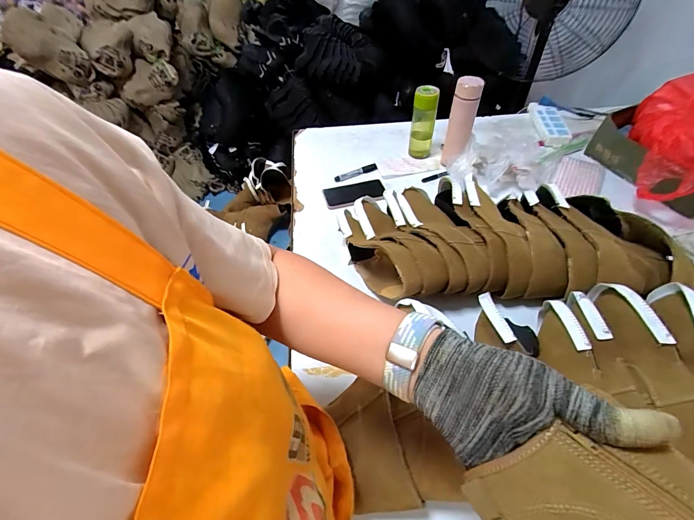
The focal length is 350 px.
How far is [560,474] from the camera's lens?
0.205 meters

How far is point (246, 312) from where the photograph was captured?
0.280 m

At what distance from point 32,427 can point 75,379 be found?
0.77 inches

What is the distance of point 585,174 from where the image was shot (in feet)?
3.342

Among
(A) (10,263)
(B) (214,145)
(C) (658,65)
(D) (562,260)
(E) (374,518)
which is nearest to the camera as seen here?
(A) (10,263)

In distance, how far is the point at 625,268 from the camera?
61.4cm

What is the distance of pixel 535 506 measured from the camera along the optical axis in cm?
20.5

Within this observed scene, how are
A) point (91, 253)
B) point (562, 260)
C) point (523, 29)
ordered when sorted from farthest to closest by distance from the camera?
point (523, 29)
point (562, 260)
point (91, 253)

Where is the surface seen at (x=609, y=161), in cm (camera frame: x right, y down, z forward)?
(75.9, -28.6, 100.3)

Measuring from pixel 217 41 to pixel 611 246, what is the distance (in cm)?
232.0

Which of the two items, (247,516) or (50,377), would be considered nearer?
(50,377)

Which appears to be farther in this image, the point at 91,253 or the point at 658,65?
the point at 658,65

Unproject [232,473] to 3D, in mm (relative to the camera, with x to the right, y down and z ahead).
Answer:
(-65, 122, 198)

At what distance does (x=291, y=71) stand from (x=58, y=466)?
7.300 ft

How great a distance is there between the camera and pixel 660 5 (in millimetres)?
1094

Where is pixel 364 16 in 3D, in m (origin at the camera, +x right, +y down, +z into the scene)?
(0.114, -1.596, 2.275)

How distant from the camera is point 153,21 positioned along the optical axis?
73.11 inches

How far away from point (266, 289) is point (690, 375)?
22.18 inches

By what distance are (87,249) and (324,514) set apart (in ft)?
0.891

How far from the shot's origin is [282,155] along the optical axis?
2024 mm

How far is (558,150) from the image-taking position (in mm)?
1066

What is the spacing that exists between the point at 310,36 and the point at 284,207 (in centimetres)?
94.4

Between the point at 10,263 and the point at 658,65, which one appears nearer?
the point at 10,263
